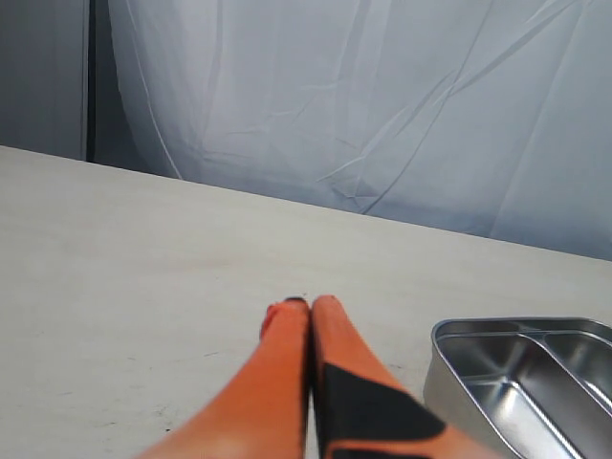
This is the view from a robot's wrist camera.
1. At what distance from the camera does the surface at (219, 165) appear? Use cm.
74.1
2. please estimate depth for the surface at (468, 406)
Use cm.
34.4
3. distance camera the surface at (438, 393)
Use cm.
38.2
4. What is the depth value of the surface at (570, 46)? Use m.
0.668
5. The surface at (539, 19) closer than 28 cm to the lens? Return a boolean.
False
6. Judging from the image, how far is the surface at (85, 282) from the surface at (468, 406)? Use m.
0.342
